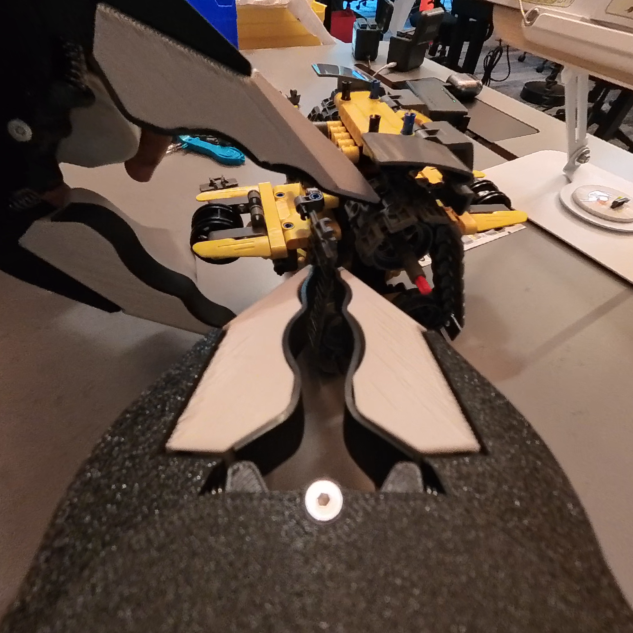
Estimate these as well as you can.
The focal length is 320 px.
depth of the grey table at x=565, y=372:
20.2 centimeters
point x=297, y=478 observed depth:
16.8 centimeters
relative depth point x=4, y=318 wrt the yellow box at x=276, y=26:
-44.0 centimeters
